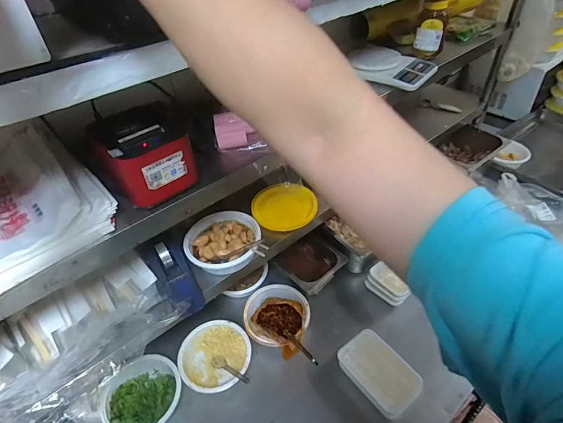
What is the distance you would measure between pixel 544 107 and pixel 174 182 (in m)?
1.892

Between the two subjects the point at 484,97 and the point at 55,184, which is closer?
the point at 55,184

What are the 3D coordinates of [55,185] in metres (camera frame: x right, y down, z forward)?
(-0.353, -0.040, 0.544)

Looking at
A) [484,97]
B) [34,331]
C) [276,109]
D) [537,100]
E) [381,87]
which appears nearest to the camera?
[276,109]

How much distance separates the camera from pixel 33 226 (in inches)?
20.72

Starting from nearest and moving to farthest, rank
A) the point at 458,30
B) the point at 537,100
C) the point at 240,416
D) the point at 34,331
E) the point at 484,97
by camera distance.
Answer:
the point at 34,331, the point at 240,416, the point at 458,30, the point at 484,97, the point at 537,100

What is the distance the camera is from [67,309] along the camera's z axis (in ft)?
2.107

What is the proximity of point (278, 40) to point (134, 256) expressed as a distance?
0.627 metres

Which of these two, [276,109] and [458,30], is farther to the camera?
[458,30]

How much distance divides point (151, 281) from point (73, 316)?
0.476ft

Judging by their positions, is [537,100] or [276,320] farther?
[537,100]

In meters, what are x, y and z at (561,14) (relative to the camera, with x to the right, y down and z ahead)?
(1.066, -0.749, 1.327)

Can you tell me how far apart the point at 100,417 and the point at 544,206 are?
1.359 meters

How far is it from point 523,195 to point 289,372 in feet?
3.008

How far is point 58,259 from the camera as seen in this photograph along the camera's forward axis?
50.2 cm

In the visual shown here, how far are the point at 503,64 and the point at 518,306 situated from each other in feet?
4.201

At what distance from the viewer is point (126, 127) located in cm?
58.1

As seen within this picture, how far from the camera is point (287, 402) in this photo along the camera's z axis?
0.792 metres

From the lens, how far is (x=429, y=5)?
93.2 cm

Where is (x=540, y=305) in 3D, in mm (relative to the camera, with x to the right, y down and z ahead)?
(132, 48, 178)

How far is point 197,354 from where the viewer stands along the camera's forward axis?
2.899 feet

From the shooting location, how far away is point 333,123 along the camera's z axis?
0.221 metres

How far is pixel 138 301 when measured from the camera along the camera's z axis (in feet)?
2.247
